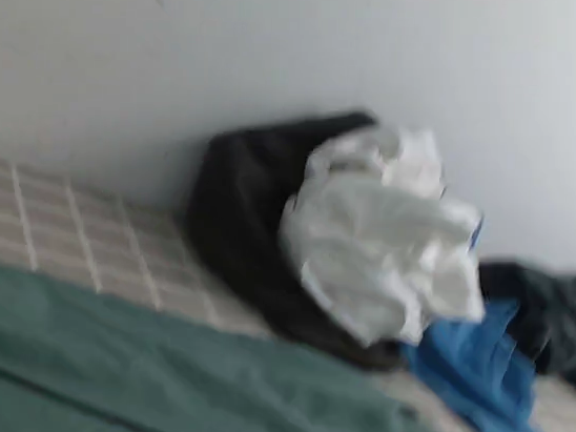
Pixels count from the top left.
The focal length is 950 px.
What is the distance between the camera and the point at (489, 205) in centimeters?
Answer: 97.9 centimetres.
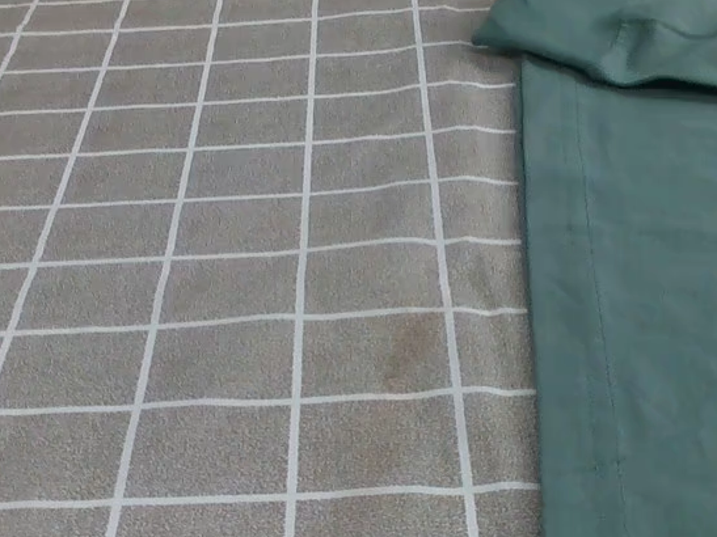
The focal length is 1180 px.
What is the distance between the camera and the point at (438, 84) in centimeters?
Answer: 51.0 centimetres.
